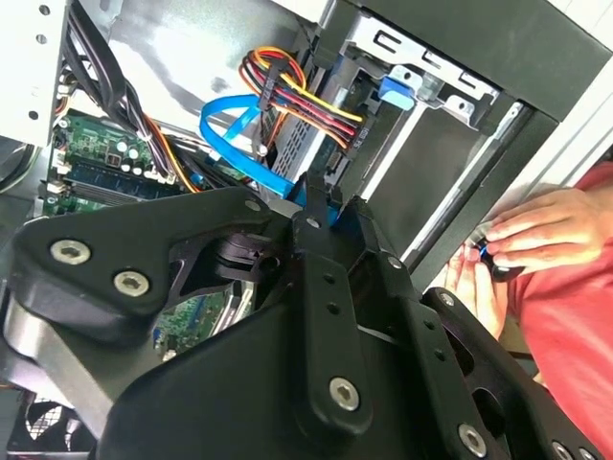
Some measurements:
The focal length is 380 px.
Between point (366, 287) and point (483, 238), the object deeper in the scene is point (483, 238).
The depth of point (503, 284) minus the depth of point (487, 68) comes out to 31.7 cm.
In this image, the depth of point (61, 410) is roughly 33.5 cm.
The camera sees point (374, 255) at a depth of 12.1 cm.
A string stretched from point (207, 218) to point (483, 238) would measure 44.1 cm.
In camera coordinates, point (207, 218) has a depth of 9.6 cm.
